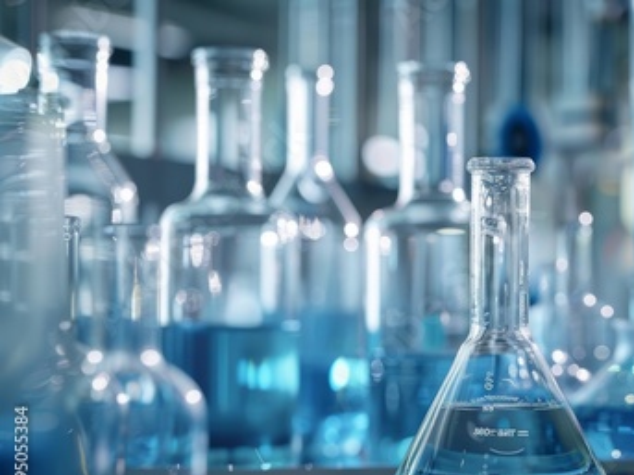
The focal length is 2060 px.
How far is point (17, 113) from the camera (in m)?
0.83
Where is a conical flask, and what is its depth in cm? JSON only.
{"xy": [499, 407], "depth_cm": 87.7}
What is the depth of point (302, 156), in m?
1.27
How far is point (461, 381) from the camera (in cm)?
89.3
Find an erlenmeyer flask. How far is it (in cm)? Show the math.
Pixel: (326, 280)
Endpoints: (304, 69), (341, 464)
Size in the image = sqrt((341 - 304)**2 + (464 - 69)**2) = 397 px
Actual size ~ 24.3 cm
Depth = focal length * actual size / size in the image = 2060 * 24.3 / 397 = 126.1 cm
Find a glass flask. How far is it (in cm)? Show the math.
Pixel: (233, 274)
Endpoints: (219, 48), (248, 466)
Size in the image = sqrt((248 - 219)**2 + (466 - 48)**2) = 419 px
Actual size ~ 23.6 cm
Depth = focal length * actual size / size in the image = 2060 * 23.6 / 419 = 116.0 cm
